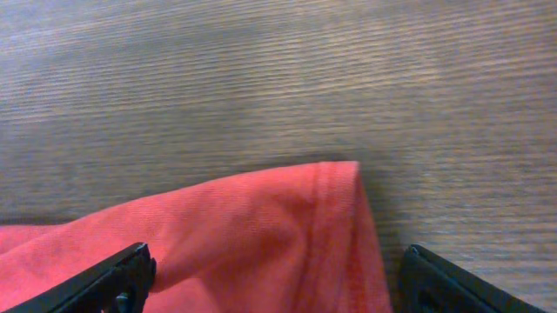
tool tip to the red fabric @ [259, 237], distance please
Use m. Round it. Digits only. 0.01
